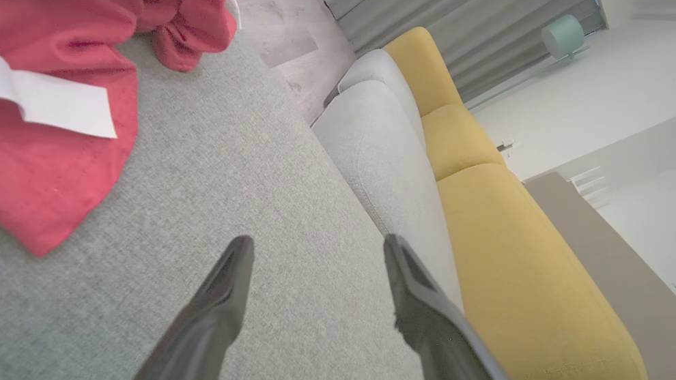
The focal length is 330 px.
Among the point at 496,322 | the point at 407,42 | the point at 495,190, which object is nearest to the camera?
the point at 496,322

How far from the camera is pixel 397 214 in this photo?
0.679 metres

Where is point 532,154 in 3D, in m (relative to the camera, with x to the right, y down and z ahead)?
(1.172, -0.210, 2.089)

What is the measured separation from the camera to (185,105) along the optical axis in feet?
0.674

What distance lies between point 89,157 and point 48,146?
1.4 centimetres

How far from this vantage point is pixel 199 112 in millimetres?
214

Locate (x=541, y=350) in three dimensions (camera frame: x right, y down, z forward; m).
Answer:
(0.468, 0.368, 0.750)

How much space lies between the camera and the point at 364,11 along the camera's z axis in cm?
340.4

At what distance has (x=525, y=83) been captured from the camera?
313.3 cm

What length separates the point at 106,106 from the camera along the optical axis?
0.140m

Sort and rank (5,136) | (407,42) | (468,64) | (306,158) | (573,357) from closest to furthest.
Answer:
(5,136), (306,158), (573,357), (407,42), (468,64)

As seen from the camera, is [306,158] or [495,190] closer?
[306,158]

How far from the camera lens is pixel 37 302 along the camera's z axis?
99mm

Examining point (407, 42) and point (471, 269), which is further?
point (407, 42)

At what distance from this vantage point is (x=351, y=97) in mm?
1301

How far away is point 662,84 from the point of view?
1941mm

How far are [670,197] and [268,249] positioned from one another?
2.103 m

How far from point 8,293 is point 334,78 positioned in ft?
7.756

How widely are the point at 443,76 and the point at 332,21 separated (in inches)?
46.36

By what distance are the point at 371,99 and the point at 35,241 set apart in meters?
1.142

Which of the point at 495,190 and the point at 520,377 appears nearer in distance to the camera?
the point at 520,377

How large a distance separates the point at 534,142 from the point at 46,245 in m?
2.510

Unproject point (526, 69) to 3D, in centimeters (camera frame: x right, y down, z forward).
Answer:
(183.1, -116.8, 343.2)
